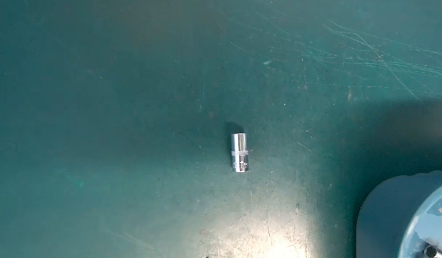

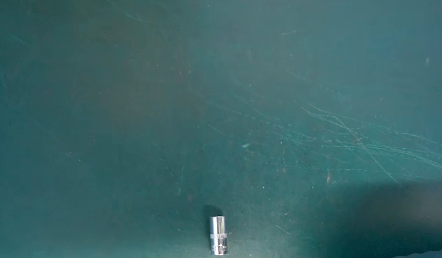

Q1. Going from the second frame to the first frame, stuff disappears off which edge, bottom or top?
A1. Top

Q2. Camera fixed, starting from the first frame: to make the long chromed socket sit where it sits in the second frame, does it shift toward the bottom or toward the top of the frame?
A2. Toward the bottom

